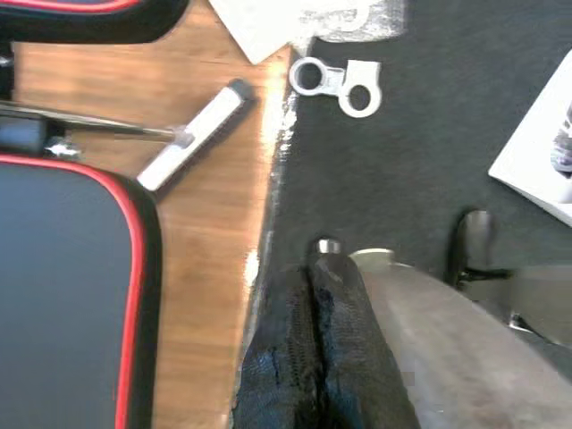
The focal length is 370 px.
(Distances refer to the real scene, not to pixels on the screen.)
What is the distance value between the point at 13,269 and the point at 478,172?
64.5 cm

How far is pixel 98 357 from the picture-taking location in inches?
8.57

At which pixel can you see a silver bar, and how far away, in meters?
(192,134), 0.598 meters

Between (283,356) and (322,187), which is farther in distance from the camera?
(322,187)

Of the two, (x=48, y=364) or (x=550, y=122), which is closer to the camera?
(x=48, y=364)

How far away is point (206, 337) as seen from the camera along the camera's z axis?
691 millimetres

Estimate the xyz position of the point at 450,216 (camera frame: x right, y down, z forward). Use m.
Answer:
(0.279, 0.003, 0.634)

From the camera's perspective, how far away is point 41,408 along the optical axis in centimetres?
22.2

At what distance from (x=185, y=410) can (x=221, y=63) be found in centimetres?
66.2

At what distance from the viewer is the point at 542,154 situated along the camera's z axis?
1.958 ft

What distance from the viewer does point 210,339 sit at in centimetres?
69.1

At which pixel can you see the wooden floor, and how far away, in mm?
[210, 223], 677 mm

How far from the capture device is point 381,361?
62 millimetres

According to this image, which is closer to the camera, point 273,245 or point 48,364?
point 48,364

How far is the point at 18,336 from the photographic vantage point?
0.222 meters

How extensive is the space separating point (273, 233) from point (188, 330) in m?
0.249

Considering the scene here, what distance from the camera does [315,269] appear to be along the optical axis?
8.4 centimetres

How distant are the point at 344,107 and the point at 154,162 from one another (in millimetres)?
339

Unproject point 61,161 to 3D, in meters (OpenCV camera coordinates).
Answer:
(-0.140, -0.033, 0.218)
